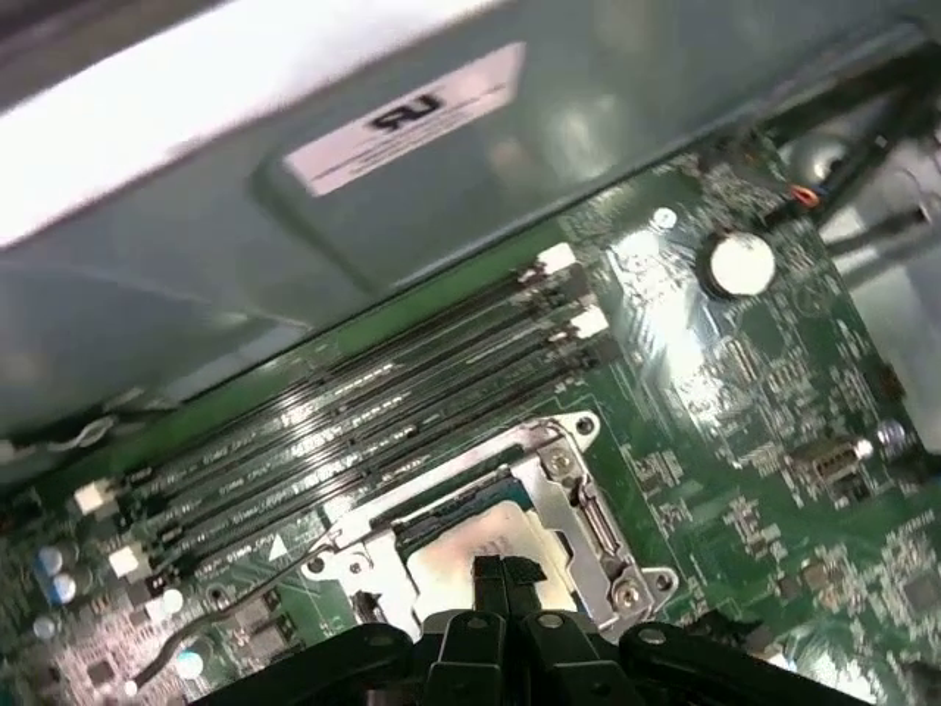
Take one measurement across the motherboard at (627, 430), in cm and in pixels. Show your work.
Actual span ≈ 24.5 cm
Edges: (144, 430), (915, 430)
Apparent span = 915 - 144 = 771 px
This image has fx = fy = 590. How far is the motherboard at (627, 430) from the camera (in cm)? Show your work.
Distance = focal length · actual span / apparent span = 590 · 24.5 / 771 = 18.7 cm
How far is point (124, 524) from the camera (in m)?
0.164
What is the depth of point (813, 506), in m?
0.186
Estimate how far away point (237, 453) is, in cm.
17.9
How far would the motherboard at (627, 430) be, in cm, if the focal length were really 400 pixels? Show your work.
Distance = focal length · actual span / apparent span = 400 · 24.5 / 771 = 12.7 cm
